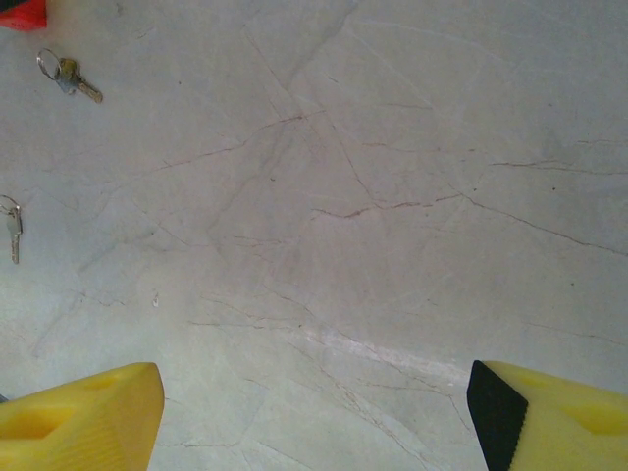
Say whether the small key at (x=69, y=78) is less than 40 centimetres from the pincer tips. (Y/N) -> Y
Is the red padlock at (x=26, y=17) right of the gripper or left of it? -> left
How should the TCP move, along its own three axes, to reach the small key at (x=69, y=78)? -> left: 175 millimetres, up: 53 millimetres, forward: 227 millimetres
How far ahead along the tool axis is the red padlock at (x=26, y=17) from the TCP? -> about 244 millimetres
